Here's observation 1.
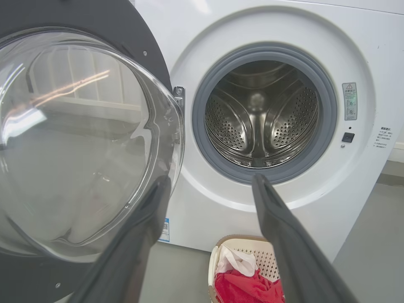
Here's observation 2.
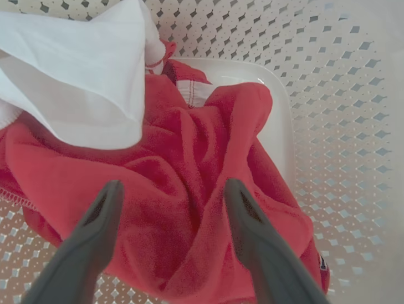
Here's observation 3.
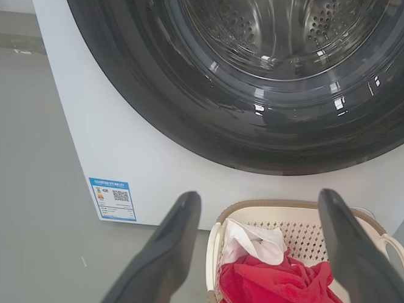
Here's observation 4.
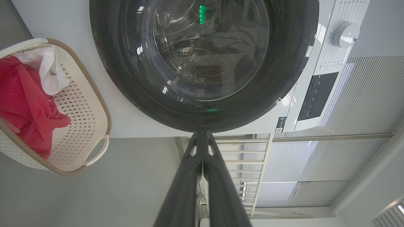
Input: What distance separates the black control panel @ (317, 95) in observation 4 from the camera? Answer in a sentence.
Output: The camera sees the black control panel @ (317, 95) in observation 4 at a depth of 44.1 cm.
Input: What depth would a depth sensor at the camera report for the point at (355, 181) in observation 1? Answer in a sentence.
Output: The range from the camera to the point at (355, 181) in observation 1 is 45.5 cm.
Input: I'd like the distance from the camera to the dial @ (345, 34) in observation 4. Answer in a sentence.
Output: The distance between the camera and the dial @ (345, 34) in observation 4 comes out to 33.0 cm.
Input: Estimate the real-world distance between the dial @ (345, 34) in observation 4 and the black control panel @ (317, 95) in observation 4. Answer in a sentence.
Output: The real-world distance between the dial @ (345, 34) in observation 4 and the black control panel @ (317, 95) in observation 4 is approximately 17.2 cm.
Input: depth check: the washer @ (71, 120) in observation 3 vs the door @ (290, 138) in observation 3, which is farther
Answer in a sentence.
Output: When the washer @ (71, 120) in observation 3 and the door @ (290, 138) in observation 3 are compared by camera distance, the farther is the washer.
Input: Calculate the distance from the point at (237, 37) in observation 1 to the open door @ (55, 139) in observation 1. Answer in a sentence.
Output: Measured point to point, the point at (237, 37) in observation 1 and the open door @ (55, 139) in observation 1 are 36.4 cm apart.
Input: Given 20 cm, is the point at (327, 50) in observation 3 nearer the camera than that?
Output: No.
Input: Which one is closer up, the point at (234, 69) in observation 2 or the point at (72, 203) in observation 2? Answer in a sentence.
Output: Of the point at (234, 69) in observation 2 and the point at (72, 203) in observation 2, nearest the camera position is the point at (72, 203) in observation 2.
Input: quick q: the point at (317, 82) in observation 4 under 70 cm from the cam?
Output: Yes.
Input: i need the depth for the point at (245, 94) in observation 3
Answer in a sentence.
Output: Relative to the camera, the point at (245, 94) in observation 3 sits at a depth of 40.1 cm.
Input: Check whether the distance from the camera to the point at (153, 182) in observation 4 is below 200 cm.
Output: Yes.
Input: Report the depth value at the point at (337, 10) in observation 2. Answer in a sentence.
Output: In camera coordinates, the point at (337, 10) in observation 2 has a depth of 16.4 cm.
